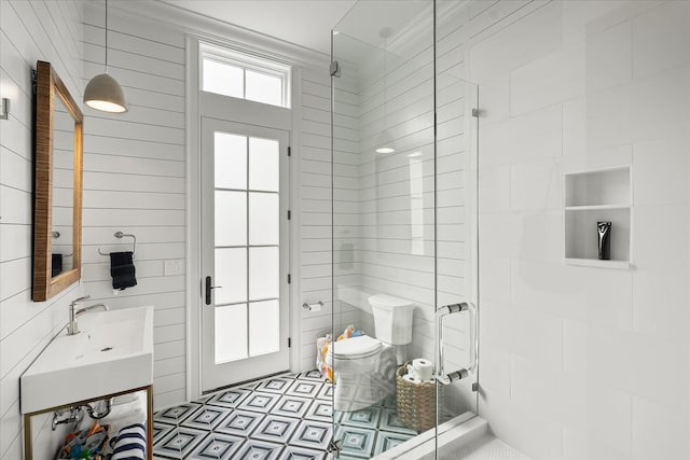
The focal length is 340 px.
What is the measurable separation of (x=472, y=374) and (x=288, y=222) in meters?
1.87

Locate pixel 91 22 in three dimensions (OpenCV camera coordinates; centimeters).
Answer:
(-166, -136, 224)

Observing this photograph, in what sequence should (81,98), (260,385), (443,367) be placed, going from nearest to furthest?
(443,367) → (81,98) → (260,385)

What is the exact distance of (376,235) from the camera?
1.52 meters

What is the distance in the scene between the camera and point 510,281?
1622mm

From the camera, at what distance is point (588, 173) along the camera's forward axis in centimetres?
132

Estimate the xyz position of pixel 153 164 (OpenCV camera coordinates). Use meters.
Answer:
(-1.36, -0.47, 2.43)

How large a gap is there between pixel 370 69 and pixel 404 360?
1.29 m

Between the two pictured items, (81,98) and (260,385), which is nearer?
(81,98)

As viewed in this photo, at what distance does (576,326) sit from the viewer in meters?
1.38

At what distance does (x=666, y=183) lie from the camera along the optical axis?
1130 millimetres

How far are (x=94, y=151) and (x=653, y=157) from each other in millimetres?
2911

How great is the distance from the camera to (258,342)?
2.84 meters

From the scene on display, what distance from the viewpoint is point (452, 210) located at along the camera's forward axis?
4.88 feet

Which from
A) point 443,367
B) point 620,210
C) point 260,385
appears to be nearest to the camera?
point 620,210

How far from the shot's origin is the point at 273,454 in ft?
6.44

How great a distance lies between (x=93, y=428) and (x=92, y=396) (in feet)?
2.07

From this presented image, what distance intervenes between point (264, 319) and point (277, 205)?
3.17 ft

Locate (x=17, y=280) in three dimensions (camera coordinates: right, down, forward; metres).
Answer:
(-1.15, 0.18, 1.21)

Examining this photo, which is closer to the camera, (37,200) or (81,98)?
(37,200)

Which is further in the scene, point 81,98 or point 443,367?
point 81,98

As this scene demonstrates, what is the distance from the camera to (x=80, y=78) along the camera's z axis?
217cm

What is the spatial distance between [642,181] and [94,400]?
220cm
